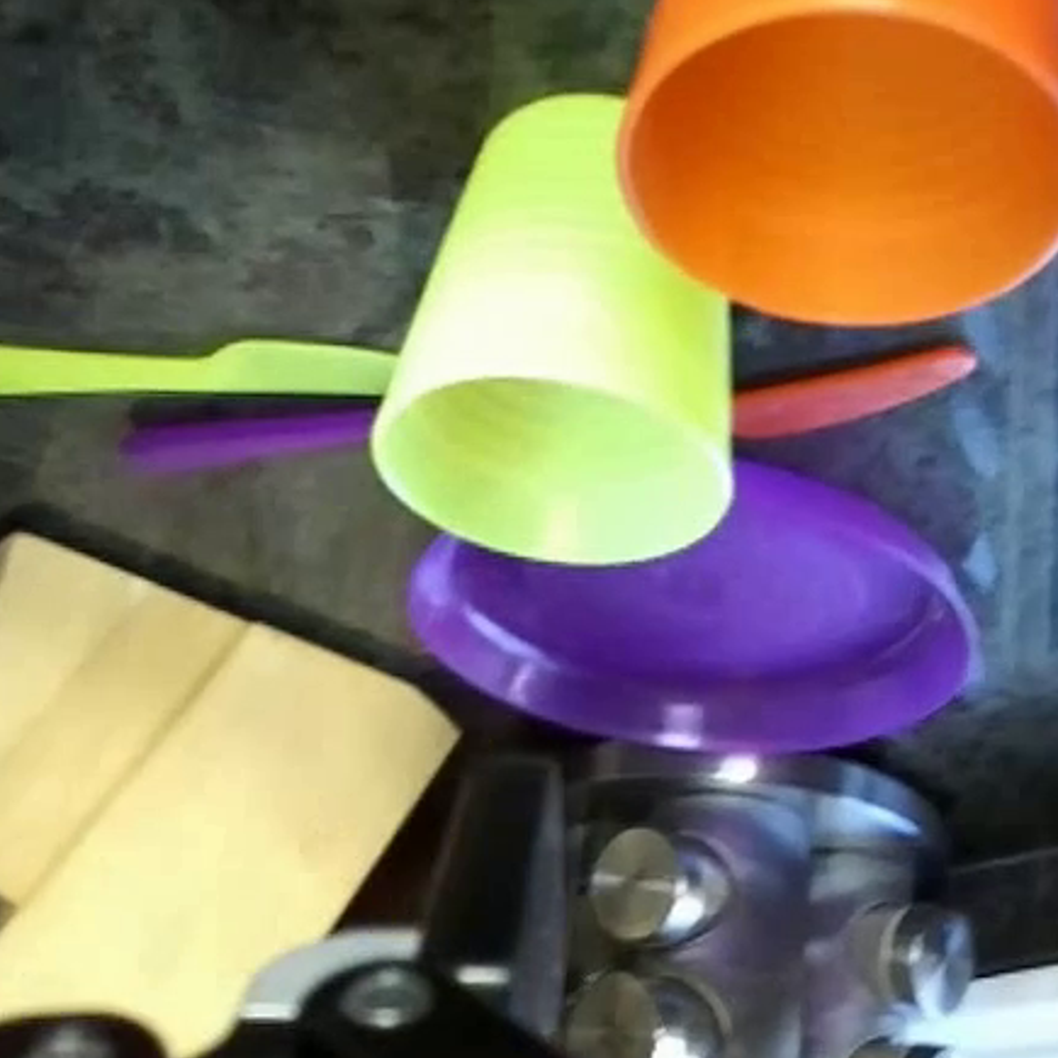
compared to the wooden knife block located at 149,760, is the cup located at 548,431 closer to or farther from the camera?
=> closer
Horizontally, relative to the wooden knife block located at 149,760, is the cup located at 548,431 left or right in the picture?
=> right
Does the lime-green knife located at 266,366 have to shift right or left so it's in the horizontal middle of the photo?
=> right
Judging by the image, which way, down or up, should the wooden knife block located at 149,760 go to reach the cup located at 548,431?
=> up
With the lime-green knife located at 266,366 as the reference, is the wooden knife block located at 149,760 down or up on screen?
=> down
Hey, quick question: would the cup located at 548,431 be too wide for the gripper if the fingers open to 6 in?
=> No
